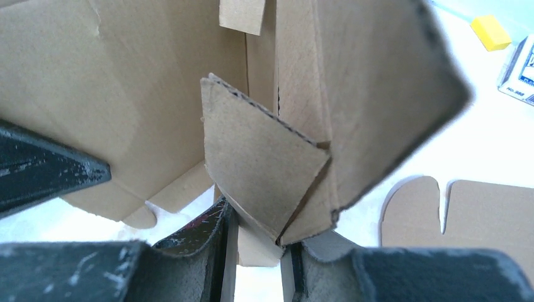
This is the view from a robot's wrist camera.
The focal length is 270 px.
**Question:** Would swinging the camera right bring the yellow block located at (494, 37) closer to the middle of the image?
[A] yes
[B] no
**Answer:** [A] yes

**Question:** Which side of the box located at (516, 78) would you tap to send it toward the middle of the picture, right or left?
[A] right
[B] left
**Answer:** [A] right

